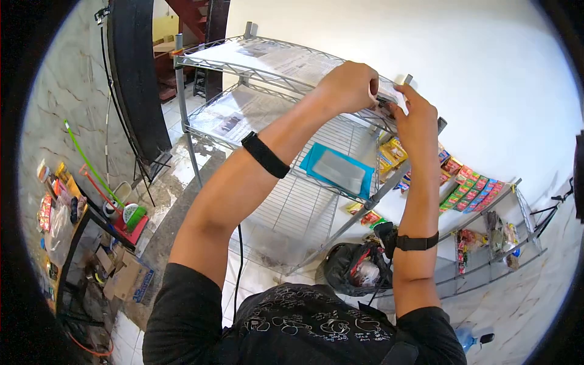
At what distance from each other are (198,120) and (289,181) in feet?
1.729

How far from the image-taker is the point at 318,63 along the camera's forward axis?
16.64 inches

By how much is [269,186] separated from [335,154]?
0.304 metres

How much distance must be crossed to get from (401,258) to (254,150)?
0.986ft

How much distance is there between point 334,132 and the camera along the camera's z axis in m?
0.605

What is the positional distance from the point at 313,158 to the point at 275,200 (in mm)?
403

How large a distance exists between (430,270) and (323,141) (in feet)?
1.476

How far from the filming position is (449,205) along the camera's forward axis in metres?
0.744

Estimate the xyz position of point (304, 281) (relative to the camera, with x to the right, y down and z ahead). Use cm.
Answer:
(0.0, 82.3, 131.8)

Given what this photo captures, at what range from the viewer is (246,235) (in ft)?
3.604

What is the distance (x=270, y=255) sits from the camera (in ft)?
4.013

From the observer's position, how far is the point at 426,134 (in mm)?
226

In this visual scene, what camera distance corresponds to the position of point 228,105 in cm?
55.2

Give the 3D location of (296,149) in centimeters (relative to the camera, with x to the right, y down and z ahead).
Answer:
(-1.0, -3.5, 23.7)

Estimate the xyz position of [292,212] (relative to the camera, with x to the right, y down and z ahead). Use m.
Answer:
(-0.053, 0.155, 0.809)

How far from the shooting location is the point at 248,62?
0.328m

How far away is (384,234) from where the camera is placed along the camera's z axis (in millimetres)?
338
